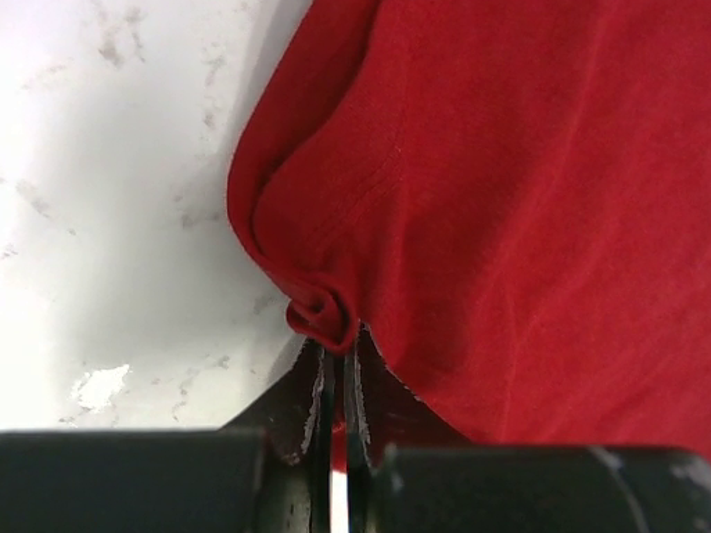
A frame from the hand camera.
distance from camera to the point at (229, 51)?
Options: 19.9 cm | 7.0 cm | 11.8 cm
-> 11.8 cm
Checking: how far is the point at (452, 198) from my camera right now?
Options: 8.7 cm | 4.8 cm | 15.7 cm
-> 15.7 cm
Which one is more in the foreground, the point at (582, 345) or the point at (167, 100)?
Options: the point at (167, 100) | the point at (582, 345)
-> the point at (167, 100)
